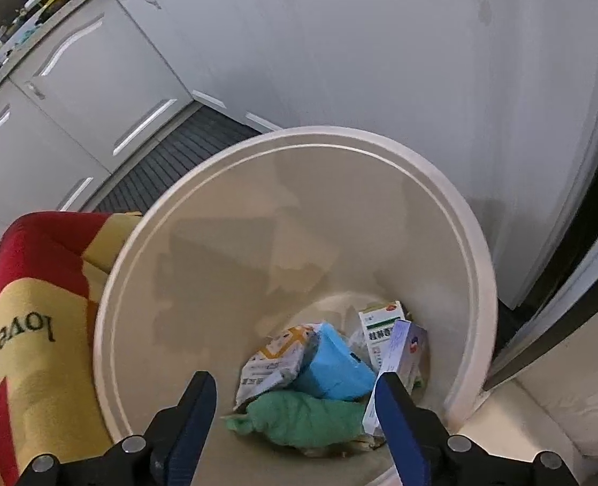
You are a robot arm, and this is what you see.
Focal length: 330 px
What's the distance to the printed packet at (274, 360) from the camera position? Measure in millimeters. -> The depth is 353 mm.
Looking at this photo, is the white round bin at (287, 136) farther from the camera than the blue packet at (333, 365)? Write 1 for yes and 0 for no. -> 0
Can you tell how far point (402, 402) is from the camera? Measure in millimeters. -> About 88 mm from the camera.
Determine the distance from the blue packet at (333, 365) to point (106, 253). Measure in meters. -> ~0.292 m
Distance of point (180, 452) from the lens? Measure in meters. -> Its depth is about 0.069 m.
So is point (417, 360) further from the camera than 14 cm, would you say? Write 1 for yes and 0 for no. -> 1
